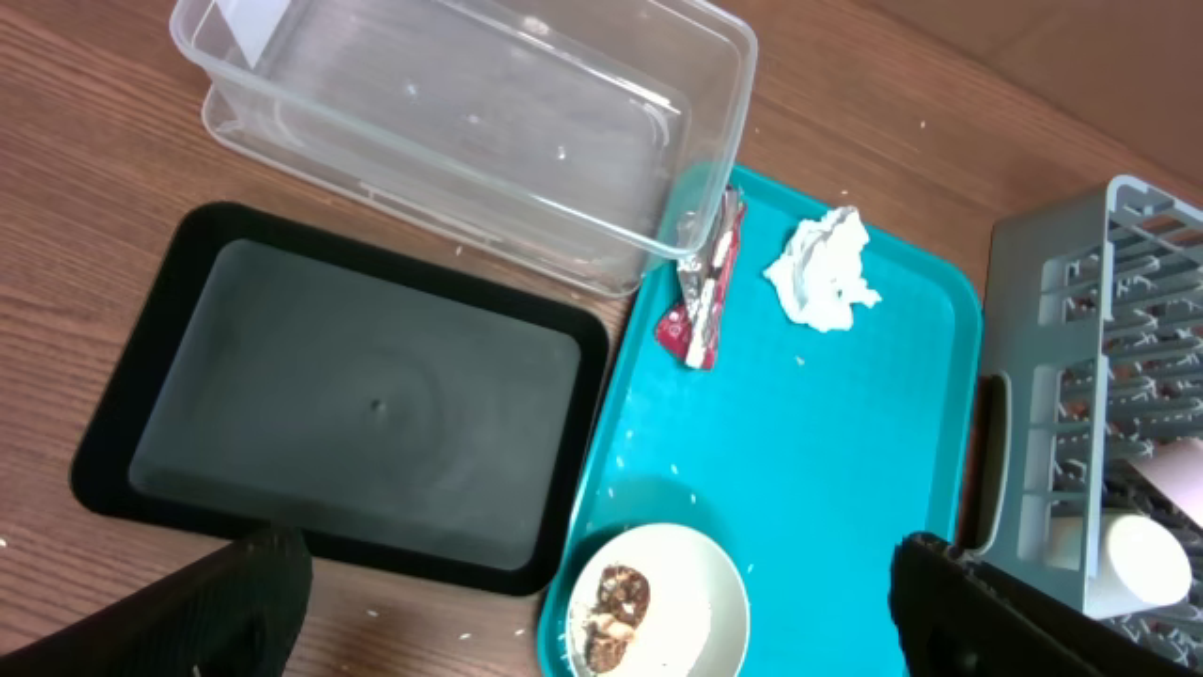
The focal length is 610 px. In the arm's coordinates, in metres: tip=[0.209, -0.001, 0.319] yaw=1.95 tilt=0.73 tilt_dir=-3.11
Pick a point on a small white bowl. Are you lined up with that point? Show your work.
Small white bowl: pixel (683, 563)
Going straight down, the gripper lands at: (456, 493)
Gap right in the image ≈ 0.150 m
Gap up in the image ≈ -0.044 m
Image right, in the arm's axes = (cos(yaw), sin(yaw)) = (cos(1.95), sin(1.95)) = (-0.370, 0.929)
Image up, in the arm's axes = (-sin(yaw), cos(yaw)) = (-0.929, -0.370)
Move = gap right · image right + gap up · image up = 0.150 · (-0.370, 0.929) + (-0.044) · (-0.929, -0.370) = (-0.015, 0.156) m
Goal = tip + move = (0.209, -0.001) + (-0.015, 0.156) = (0.194, 0.155) m
Distance to move = √((-0.015)² + 0.156²) = 0.157 m
Lined up (within 0.02 m)? 0.157 ≥ 0.02, so no
